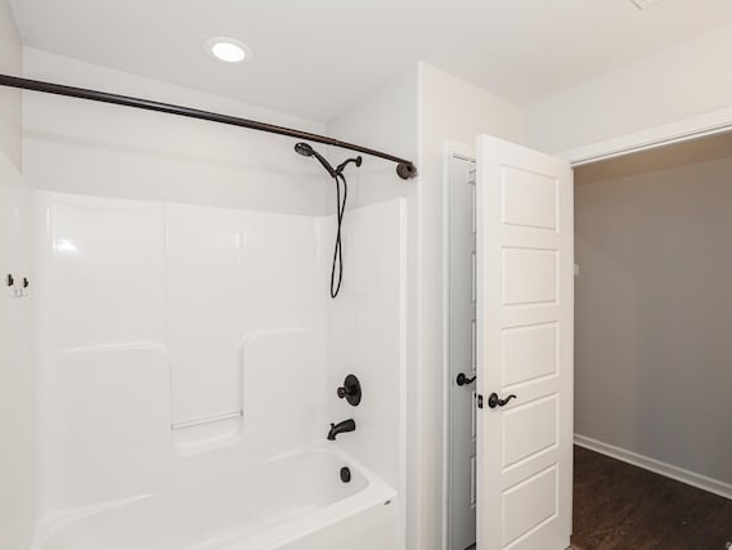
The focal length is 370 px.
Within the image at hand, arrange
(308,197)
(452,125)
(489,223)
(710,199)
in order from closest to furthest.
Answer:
(489,223)
(452,125)
(308,197)
(710,199)

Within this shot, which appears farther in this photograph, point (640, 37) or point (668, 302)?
point (668, 302)

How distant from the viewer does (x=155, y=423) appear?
173cm

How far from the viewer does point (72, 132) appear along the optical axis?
162cm

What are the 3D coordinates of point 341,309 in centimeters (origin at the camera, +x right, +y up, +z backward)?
(-15, -21, -219)

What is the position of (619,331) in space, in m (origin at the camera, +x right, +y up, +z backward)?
(2.16, -0.48, -3.20)

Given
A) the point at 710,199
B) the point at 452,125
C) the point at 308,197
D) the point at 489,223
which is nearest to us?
the point at 489,223

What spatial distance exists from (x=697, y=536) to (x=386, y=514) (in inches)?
78.8

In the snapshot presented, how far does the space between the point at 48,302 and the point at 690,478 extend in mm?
4218

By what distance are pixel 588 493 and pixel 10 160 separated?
3.74 meters

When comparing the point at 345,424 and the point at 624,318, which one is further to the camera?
the point at 624,318

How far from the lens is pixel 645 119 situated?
175cm

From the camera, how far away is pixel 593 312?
3.37 m

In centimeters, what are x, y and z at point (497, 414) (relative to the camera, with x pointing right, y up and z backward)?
(57, -61, -162)

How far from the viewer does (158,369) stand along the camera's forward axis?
174 cm

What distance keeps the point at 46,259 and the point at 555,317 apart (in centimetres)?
239

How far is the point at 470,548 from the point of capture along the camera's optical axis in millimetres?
2000

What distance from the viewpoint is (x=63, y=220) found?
1559 millimetres

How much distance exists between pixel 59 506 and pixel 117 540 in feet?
0.97

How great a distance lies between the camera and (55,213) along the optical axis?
1.54m

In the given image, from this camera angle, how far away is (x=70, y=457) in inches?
61.1

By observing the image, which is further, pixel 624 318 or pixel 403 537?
pixel 624 318

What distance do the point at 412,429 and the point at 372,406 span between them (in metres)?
0.26
